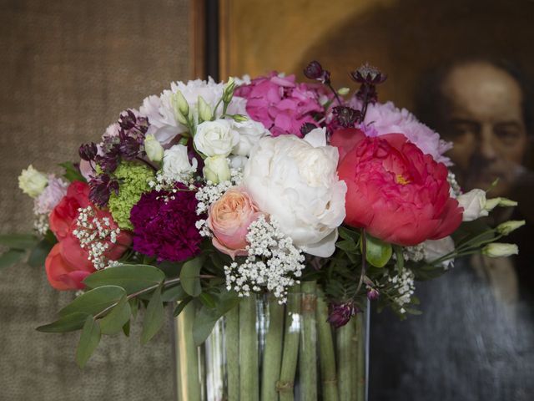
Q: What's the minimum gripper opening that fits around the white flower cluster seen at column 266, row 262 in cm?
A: 6.1 centimeters
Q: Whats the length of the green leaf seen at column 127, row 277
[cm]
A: 6.9 centimeters
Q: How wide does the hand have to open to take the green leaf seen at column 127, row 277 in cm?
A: 2.5 centimeters
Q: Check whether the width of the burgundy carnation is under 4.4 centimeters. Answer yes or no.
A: no
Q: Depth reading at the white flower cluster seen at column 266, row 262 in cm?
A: 86.6 centimeters
